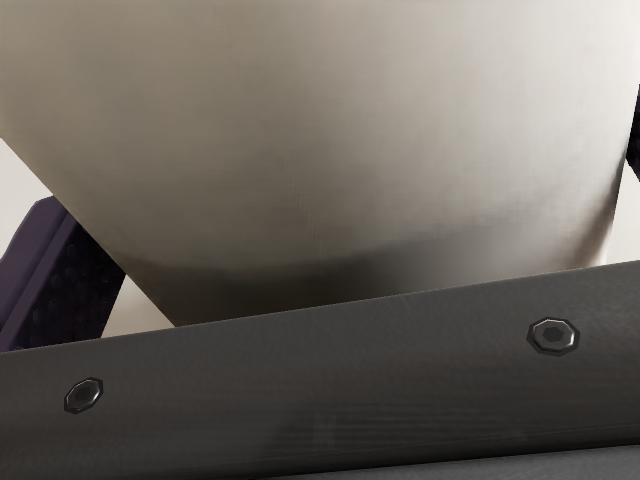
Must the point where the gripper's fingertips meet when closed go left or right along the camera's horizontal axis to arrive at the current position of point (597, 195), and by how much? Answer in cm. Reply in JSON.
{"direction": "right", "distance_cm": 3.5}

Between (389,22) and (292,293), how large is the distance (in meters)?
0.042

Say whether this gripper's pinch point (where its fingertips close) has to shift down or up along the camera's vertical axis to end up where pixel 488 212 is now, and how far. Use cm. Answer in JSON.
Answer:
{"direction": "down", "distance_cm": 2.8}

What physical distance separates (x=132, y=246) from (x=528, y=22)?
0.058m

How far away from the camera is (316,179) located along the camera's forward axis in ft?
0.214

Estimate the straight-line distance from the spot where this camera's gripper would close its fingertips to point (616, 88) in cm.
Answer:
7.7

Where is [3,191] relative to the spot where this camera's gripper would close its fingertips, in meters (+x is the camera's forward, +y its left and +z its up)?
(0.154, 0.165, -0.008)

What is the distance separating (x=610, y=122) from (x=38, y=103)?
0.235 feet

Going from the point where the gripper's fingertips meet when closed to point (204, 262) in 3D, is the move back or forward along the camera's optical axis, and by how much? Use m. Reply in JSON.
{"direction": "back", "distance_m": 0.068}

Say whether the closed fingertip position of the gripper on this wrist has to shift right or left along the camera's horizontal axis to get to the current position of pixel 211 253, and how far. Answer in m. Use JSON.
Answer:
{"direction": "left", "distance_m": 0.022}

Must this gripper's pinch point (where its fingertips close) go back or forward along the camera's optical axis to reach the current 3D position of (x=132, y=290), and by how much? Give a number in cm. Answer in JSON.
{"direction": "forward", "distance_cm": 9.4}

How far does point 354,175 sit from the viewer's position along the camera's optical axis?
0.066m

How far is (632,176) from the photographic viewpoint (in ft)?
0.704

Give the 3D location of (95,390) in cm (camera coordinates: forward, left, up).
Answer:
(6.8, 2.5, -1.7)

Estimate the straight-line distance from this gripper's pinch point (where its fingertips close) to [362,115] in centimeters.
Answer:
9.2

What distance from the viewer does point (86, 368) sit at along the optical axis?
0.235ft

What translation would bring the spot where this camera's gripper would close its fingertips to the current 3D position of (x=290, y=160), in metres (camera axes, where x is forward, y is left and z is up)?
(-0.087, 0.011, -0.024)

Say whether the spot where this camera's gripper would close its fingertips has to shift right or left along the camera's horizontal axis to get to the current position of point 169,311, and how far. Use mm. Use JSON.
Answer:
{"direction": "left", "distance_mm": 34}

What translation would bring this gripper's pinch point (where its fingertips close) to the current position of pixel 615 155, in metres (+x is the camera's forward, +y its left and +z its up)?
(-0.056, -0.037, -0.019)
